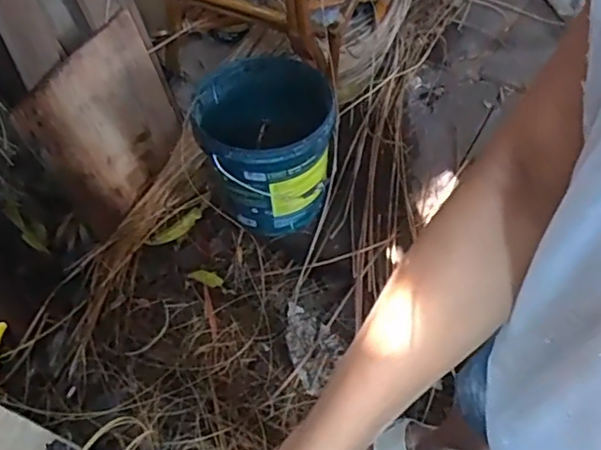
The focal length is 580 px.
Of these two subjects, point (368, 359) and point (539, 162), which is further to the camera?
point (368, 359)

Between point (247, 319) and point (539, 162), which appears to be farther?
point (247, 319)

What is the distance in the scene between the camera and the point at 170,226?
59.79 inches

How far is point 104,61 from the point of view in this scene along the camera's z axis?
1.304 m

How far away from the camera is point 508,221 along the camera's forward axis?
0.353 metres

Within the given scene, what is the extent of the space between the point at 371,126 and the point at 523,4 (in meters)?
0.724

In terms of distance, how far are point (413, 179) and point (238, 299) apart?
1.715ft

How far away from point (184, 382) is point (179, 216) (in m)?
0.443

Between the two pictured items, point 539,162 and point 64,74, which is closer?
point 539,162

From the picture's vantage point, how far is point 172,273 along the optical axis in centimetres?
145.8

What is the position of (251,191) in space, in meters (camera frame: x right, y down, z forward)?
(-0.102, -0.073, 1.198)

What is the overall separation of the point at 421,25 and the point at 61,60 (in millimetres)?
1003

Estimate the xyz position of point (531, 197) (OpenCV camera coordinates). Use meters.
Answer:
(0.135, -0.017, 0.339)

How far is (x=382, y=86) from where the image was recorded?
5.108 ft

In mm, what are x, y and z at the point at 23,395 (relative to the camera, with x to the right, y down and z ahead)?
(-590, 360, 1249)

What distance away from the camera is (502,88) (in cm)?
157.2

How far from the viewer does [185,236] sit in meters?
1.502

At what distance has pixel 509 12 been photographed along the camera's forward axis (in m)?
1.756

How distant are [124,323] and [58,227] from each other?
0.334 m

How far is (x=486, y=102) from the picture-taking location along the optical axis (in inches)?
61.48

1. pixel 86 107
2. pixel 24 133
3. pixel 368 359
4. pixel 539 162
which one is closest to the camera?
pixel 539 162

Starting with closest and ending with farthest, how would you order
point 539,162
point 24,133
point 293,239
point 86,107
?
point 539,162, point 24,133, point 86,107, point 293,239

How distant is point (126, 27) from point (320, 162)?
1.817ft
